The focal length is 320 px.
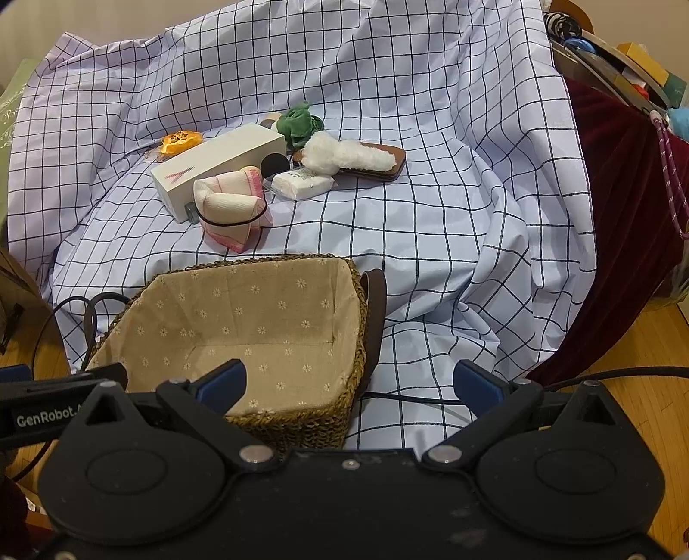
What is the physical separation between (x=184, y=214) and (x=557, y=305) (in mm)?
468

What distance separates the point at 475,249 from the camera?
32.8cm

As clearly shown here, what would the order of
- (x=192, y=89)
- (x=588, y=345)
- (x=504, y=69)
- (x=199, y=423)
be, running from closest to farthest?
(x=199, y=423) → (x=504, y=69) → (x=588, y=345) → (x=192, y=89)

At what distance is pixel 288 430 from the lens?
0.171m

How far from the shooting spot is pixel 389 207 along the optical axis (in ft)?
1.166

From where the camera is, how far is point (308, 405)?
0.896 ft

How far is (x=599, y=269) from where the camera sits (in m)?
0.279

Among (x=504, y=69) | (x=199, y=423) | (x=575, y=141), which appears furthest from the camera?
(x=504, y=69)

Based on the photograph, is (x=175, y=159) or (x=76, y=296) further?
(x=175, y=159)

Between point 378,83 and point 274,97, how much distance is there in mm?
203

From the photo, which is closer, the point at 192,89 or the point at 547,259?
the point at 547,259

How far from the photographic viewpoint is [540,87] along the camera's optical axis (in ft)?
0.913

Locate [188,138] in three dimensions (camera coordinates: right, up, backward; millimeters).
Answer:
(-285, 252, -462)

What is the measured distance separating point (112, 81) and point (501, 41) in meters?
0.737

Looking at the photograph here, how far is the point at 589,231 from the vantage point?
0.249 metres

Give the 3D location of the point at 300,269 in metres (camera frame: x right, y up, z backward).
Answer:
(-0.052, 0.014, -0.315)

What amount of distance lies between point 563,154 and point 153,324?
0.464 meters

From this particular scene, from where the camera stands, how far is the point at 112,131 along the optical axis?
438 mm

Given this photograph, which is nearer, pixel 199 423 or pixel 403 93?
pixel 199 423

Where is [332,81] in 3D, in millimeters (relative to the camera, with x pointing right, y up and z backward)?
(-38, 372, -506)

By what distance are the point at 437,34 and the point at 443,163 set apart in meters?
0.268

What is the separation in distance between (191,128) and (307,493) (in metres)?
0.698

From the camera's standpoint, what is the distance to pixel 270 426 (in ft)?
0.552
